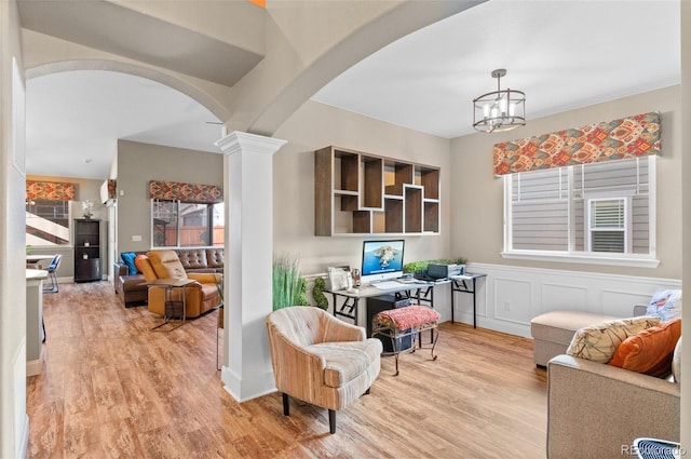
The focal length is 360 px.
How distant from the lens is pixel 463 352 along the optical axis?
3.82 metres

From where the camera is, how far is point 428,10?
4.88 feet

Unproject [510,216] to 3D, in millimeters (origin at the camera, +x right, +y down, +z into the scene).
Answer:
(2133, -168, 4609)

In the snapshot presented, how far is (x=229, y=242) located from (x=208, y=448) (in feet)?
4.69

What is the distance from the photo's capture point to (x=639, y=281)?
3.54 metres

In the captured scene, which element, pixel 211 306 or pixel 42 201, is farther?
pixel 42 201

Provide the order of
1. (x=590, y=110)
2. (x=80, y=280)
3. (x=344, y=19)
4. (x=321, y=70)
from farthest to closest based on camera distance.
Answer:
(x=80, y=280), (x=590, y=110), (x=321, y=70), (x=344, y=19)

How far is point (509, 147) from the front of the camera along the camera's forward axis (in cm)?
445

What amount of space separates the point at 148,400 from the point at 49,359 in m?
1.66

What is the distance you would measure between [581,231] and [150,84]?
5.04 m

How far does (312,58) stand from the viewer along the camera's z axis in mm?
1968

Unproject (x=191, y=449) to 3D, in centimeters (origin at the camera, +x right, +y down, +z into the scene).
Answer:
(-92, 132, 213)

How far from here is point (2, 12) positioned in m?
1.44

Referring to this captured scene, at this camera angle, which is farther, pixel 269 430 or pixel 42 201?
pixel 42 201

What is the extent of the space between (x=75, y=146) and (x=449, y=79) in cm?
680

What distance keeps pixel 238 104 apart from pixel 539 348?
348 centimetres

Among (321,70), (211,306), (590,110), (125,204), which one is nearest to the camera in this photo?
(321,70)

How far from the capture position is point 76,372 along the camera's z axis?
325 cm

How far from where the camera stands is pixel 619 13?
2.25 metres

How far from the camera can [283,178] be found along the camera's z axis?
11.5 ft

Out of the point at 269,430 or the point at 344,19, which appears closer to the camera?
the point at 344,19

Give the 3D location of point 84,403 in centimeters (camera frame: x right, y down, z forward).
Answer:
(-196, 131, 267)

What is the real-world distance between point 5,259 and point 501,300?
4.69m
